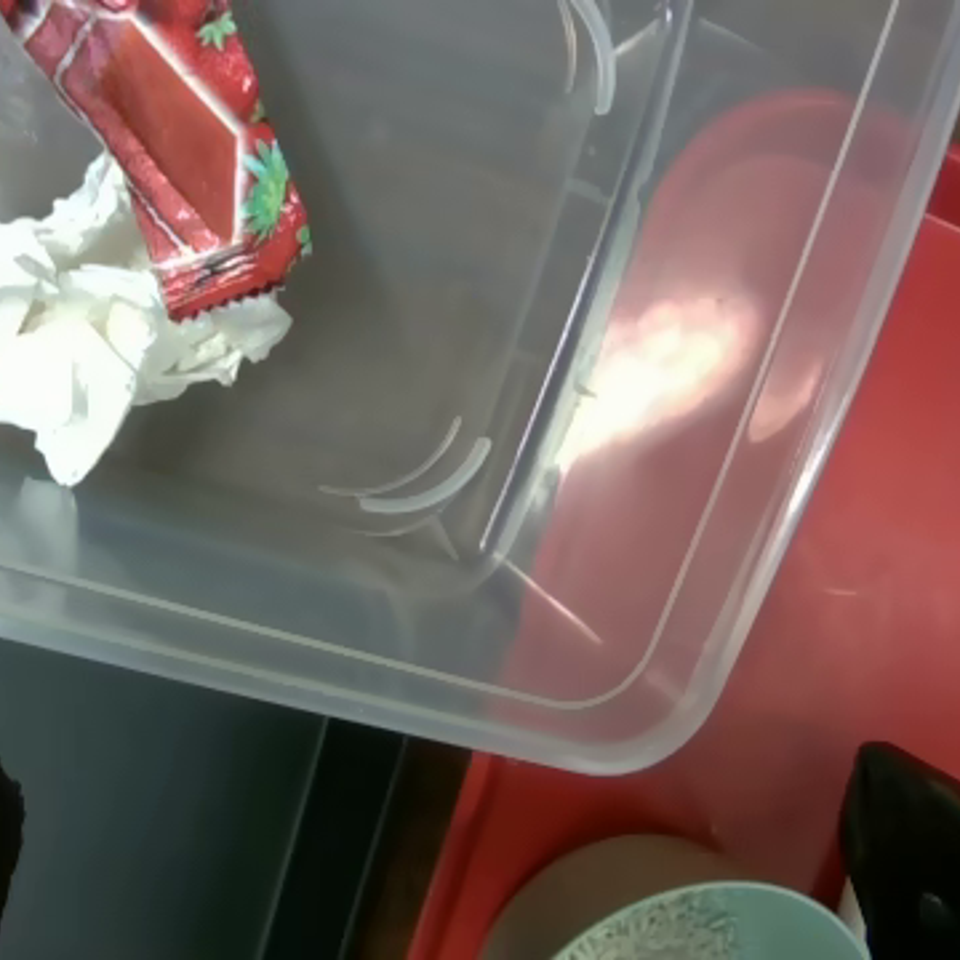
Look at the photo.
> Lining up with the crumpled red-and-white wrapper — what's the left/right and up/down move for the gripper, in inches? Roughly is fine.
Left 2 in, up 2 in
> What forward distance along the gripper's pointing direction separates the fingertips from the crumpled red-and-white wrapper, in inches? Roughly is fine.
4 in
